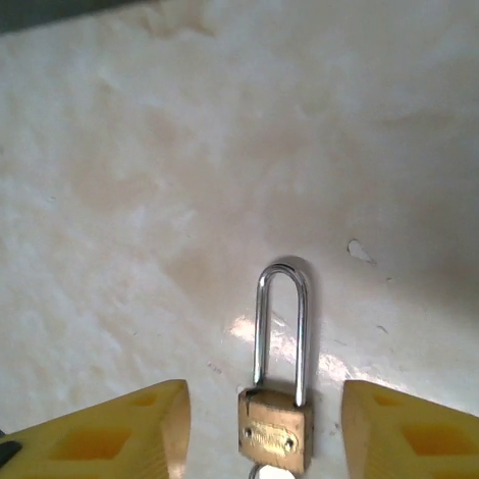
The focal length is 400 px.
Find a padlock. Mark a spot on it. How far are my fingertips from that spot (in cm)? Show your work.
Where the fingertips would meet: at (265, 400), depth ~ 9.3 cm
Padlock: at (275, 420), depth ~ 15.4 cm
Forward = object depth - fingertip depth = 15.4 - 9.3 = 6.1 cm
Right of the fingertips ~ 0.4 cm
Down from the fingertips ~ 3.1 cm
Total distance = sqrt(forward**2 + right**2 + down**2) = sqrt(6.1**2 + 0.4**2 + 3.1**2) = 6.9 cm
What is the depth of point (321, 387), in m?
0.155
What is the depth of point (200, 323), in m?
0.182
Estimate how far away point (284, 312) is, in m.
0.160
